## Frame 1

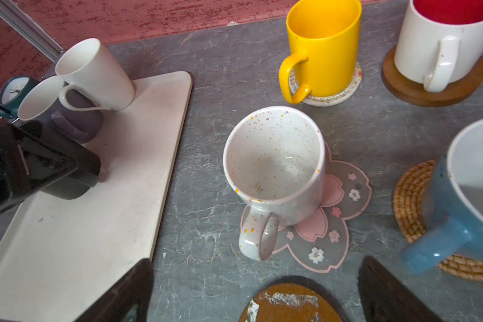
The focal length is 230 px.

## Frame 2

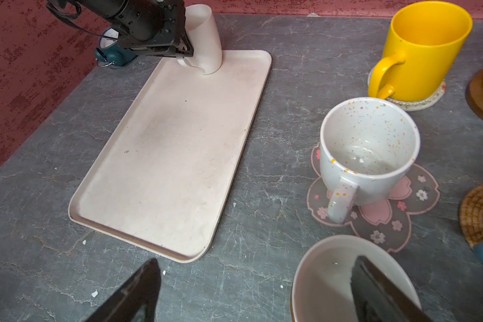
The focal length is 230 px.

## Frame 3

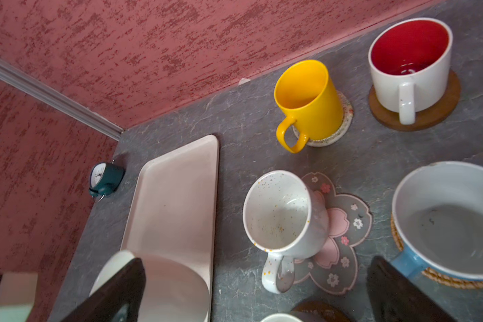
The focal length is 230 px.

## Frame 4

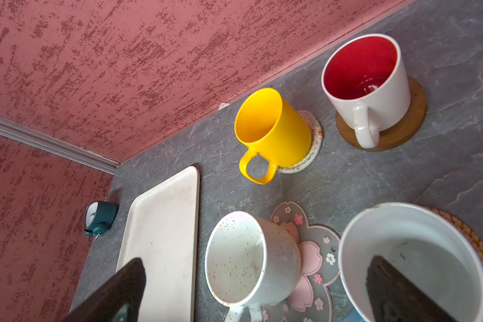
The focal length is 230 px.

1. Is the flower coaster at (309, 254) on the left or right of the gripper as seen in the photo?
Right.
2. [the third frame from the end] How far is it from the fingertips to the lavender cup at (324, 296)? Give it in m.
Approx. 0.134 metres.
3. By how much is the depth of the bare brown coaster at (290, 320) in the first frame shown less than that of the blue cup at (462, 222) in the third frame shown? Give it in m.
0.039 metres.
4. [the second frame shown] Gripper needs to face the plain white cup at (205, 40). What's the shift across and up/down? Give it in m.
Left 0.081 metres and up 0.056 metres.
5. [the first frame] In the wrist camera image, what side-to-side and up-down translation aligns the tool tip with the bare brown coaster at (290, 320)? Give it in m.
Right 0.037 metres and down 0.141 metres.
